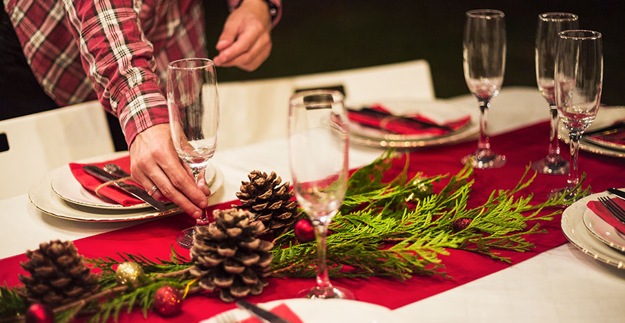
The real-world length of the white dinner plate near (97, 214) comes to approximately twenty-five centimetres.
The overall length of the tall wine glass near (319, 169) works out to twenty-two centimetres.
The real width of the large pine cone near (231, 255) is roughly nine centimetres.
The tall wine glass near (319, 169) lies at roughly ninety-one centimetres from the camera.
